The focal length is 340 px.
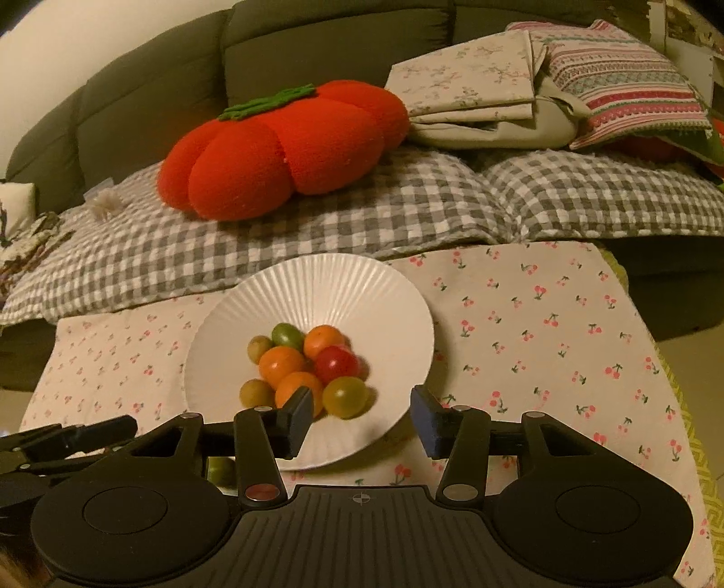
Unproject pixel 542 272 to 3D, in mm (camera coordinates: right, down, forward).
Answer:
(185, -43, 313)

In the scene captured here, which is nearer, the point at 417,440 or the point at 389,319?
the point at 417,440

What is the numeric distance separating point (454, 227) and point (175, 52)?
934 mm

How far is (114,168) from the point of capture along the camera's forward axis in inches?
29.71

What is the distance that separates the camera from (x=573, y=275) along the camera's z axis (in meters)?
0.30

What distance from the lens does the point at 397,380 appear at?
0.24 metres

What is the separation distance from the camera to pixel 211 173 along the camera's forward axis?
327 mm

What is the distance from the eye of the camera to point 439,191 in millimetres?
386

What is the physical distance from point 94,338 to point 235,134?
35.1 centimetres

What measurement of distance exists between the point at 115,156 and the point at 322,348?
0.99 m

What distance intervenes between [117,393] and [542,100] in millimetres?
687

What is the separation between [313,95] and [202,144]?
0.16 meters

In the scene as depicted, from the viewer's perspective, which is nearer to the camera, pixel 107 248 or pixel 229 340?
pixel 229 340

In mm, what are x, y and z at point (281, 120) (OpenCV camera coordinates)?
(-95, -224, 339)

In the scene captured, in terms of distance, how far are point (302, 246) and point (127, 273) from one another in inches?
10.54

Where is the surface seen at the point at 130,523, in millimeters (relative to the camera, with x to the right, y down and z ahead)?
(-41, 37, 40)

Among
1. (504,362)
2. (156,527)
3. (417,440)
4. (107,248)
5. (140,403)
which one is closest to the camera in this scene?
(156,527)

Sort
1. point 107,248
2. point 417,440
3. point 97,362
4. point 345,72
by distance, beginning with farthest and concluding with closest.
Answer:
point 345,72, point 107,248, point 97,362, point 417,440

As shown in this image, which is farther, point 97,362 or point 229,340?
point 97,362

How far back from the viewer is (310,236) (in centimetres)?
37.6

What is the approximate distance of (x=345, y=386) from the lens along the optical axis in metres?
0.23

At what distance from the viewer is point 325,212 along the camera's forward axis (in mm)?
386

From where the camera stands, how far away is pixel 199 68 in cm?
64.6
